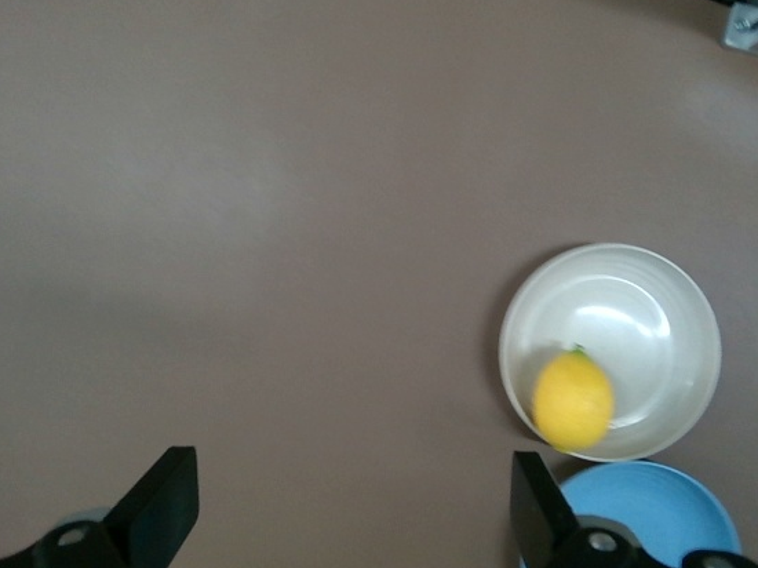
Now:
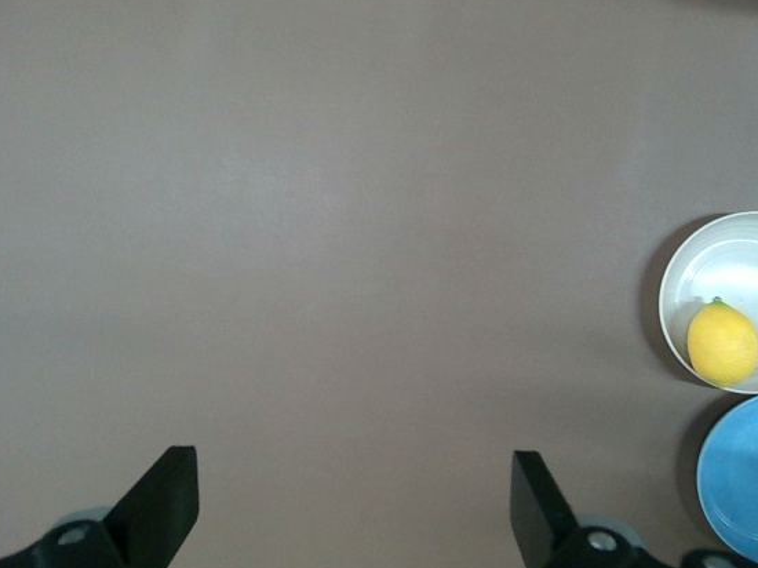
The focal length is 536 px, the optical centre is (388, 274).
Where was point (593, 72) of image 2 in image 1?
[461, 58]
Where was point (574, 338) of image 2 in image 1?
[403, 371]
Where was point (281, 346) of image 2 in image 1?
[52, 341]
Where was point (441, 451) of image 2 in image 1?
[230, 490]
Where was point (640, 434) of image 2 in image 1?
[468, 495]
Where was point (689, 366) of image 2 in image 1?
[532, 420]
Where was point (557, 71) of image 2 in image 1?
[420, 51]
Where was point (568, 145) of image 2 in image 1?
[422, 140]
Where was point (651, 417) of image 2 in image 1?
[484, 475]
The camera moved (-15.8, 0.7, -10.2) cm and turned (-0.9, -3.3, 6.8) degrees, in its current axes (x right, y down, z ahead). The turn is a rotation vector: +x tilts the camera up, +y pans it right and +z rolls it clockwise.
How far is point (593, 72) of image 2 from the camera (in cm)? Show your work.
Match in image 1: (461, 58)
Lens distortion: small
With the camera's turn undone = (461, 58) rotated by (0.9, 3.3, -6.8) degrees = (466, 37)
Shift in x = 466 - 593 = -127 px
Pixels from centre = 466 - 388 = 78 px
Depth = (focal length · move right - pixels from centre · move ahead) / shift = (536 · (-15.8) - 78 · (-10.2)) / (-127) = (-8468.8 - (-795.6)) / (-127) = -7673.2 / (-127) = 60.4 cm
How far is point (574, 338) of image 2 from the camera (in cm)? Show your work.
Match in image 1: (403, 371)
Lens distortion: small
With the camera's turn undone = (403, 371) rotated by (0.9, 3.3, -6.8) degrees = (445, 358)
Shift in x = 445 - 574 = -129 px
Pixels from centre = 445 - 388 = 57 px
Depth = (focal length · move right - pixels from centre · move ahead) / shift = (536 · (-15.8) - 57 · (-10.2)) / (-129) = (-8468.8 - (-581.4)) / (-129) = -7887.4 / (-129) = 61.1 cm
